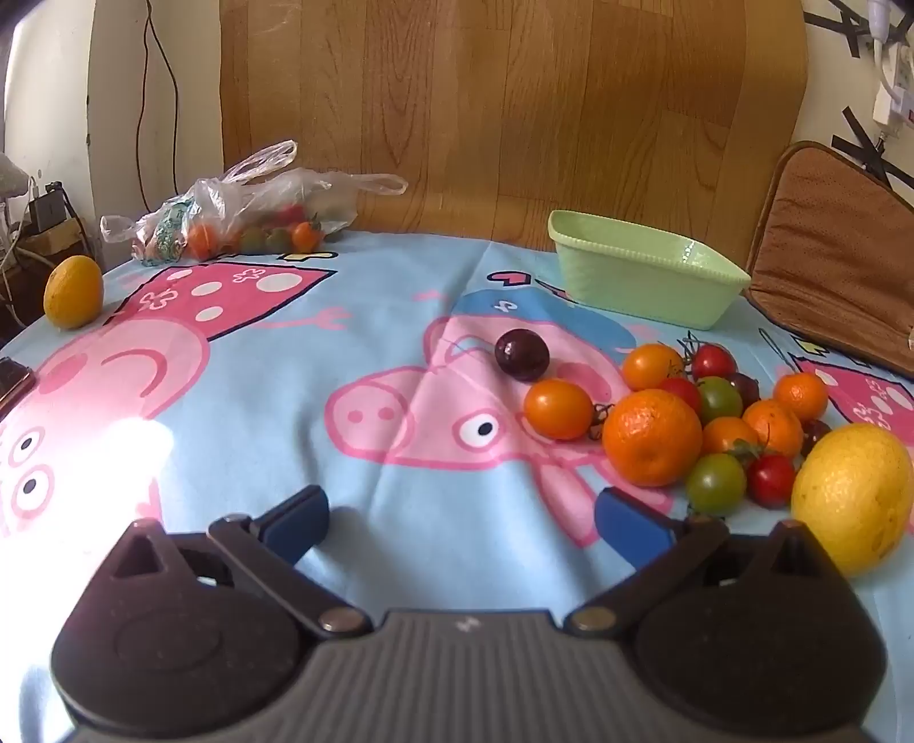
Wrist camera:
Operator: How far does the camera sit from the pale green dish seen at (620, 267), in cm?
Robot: Its depth is about 29.1 cm.
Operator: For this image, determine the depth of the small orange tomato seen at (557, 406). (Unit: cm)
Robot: Close to 18.0 cm.
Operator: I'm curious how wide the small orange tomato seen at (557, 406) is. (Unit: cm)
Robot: Around 3.1 cm across.
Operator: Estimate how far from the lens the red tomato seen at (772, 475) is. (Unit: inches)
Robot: The camera is 5.9 in from the red tomato seen at (772, 475).
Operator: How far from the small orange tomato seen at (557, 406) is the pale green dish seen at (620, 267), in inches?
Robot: approx 6.5 in
